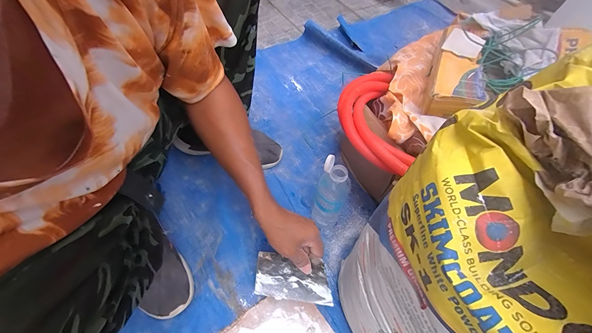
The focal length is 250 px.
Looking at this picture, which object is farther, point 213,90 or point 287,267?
point 287,267

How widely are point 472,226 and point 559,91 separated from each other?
11.3cm

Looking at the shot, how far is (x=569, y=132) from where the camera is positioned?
0.166 metres

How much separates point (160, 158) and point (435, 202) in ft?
1.442

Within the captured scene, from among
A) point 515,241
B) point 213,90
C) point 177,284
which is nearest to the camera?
point 515,241

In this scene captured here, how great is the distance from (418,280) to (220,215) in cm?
46.0

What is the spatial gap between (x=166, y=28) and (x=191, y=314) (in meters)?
0.495

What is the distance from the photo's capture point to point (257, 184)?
399 millimetres

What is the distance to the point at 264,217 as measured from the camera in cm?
39.4

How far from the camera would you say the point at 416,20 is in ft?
3.919

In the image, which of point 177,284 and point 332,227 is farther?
point 332,227

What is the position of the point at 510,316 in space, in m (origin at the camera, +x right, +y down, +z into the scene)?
(0.146, 0.102, 0.171)

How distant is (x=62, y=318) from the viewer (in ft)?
0.596

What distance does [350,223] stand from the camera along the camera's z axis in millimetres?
616

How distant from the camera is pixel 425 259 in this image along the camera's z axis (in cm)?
22.4

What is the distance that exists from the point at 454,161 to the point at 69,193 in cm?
33.5

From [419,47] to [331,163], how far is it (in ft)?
1.369

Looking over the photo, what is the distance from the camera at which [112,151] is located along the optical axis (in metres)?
0.245

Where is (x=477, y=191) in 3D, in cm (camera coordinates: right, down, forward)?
(15.1, 2.1, 20.9)

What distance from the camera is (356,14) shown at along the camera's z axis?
3.963 feet

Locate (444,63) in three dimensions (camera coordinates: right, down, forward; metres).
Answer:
(0.301, -0.210, 0.510)

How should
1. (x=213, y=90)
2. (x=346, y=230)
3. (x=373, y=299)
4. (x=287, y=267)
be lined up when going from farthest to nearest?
(x=346, y=230)
(x=287, y=267)
(x=213, y=90)
(x=373, y=299)

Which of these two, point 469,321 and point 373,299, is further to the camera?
point 373,299
